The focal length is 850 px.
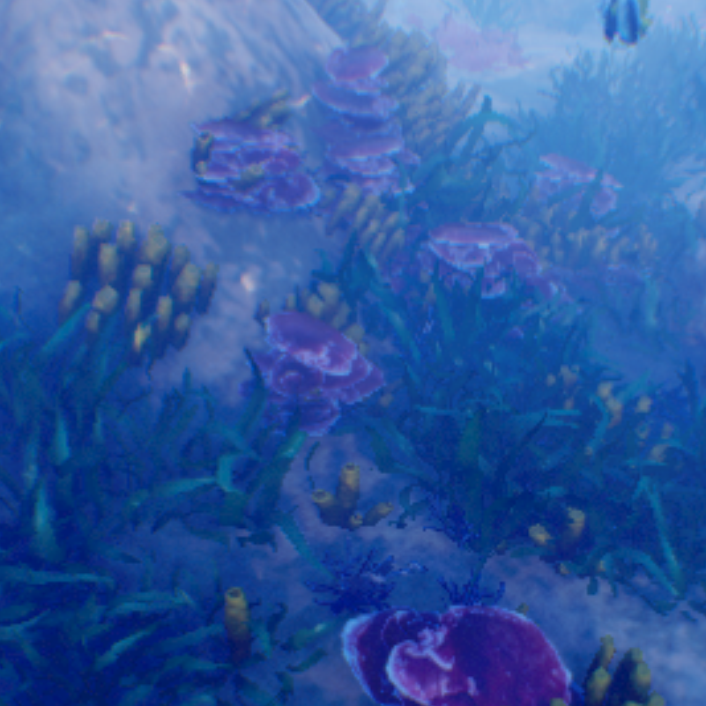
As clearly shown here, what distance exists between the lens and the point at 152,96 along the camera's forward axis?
358 inches

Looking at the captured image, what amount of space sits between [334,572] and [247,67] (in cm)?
570

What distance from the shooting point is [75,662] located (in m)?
5.56

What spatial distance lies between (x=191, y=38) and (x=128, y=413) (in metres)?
4.08

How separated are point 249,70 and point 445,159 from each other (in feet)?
7.65

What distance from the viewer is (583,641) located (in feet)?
19.6

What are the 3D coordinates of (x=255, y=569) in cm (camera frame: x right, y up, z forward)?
(-74, -169, 646)

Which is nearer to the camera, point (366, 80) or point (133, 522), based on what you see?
point (133, 522)

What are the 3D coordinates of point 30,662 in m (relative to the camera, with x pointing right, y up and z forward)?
(-2.11, -2.07, 5.64)

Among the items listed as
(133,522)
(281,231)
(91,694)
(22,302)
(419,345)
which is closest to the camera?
(91,694)

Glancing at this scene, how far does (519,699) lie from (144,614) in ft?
8.35

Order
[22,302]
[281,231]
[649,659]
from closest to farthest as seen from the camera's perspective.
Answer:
1. [649,659]
2. [22,302]
3. [281,231]

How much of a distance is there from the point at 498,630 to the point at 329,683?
1.30 m

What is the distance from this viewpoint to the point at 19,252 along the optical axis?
8167mm

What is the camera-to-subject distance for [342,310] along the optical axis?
8.63m

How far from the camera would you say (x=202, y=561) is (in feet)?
21.2

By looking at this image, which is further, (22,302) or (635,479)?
(22,302)

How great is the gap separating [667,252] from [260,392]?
6.84 metres

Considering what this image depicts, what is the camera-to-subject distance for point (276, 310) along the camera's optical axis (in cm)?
882

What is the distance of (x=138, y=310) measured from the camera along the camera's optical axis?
752 centimetres

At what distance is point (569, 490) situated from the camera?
22.5 ft

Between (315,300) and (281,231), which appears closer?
(315,300)

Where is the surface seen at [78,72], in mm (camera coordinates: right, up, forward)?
(-2399, 2397, 8880)
